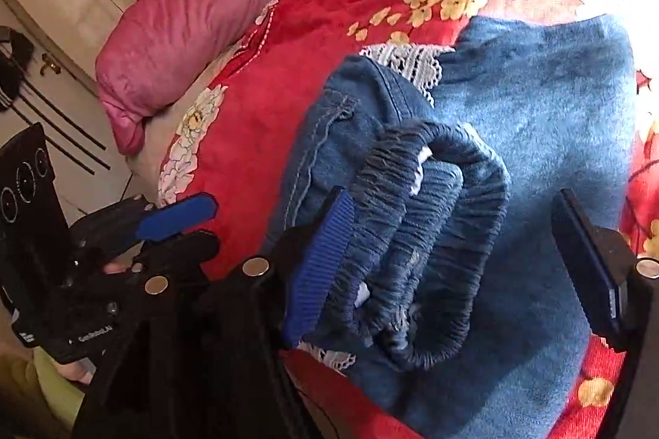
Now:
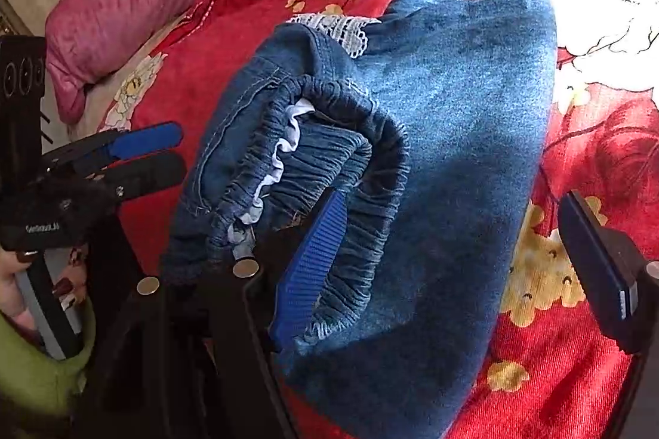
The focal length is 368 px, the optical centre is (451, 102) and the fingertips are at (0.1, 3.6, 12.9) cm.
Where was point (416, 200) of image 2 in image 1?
[511, 236]
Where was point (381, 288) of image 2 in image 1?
[480, 321]
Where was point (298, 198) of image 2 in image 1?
[411, 235]
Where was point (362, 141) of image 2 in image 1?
[457, 173]
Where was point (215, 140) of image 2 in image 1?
[304, 178]
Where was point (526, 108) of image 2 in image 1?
[611, 141]
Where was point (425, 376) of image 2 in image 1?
[523, 397]
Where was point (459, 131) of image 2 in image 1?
[548, 166]
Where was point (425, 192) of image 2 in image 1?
[519, 229]
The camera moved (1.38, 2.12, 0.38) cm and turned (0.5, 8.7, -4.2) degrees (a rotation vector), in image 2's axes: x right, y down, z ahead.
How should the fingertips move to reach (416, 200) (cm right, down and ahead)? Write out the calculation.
In image 1: (511, 236)
Lens distortion: too large to triangulate
Depth ≈ 15.8 cm
Right of the camera = (x - centre x) * depth / focal length = (416 - 451) * 15.8 / 368 = -1.5 cm
Down from the camera = (y - centre y) * depth / focal length = (200 - 102) * 15.8 / 368 = 4.2 cm
From the fingertips = (right, down, depth) - fingertips = (-1.5, 4.2, 15.8) - (0.1, 3.6, 12.9) = (-1.6, 0.6, 2.9) cm
Between the fingers? no
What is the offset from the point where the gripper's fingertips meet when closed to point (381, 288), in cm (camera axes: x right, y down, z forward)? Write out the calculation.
In image 1: (480, 321)
Lens distortion: too large to triangulate
Depth ≈ 14.0 cm
Right of the camera ≈ -3.0 cm
Down from the camera ≈ 7.9 cm
From the fingertips = (right, down, depth) - fingertips = (-3.0, 7.9, 14.0) - (0.1, 3.6, 12.9) = (-3.1, 4.3, 1.1) cm
Between the fingers? no
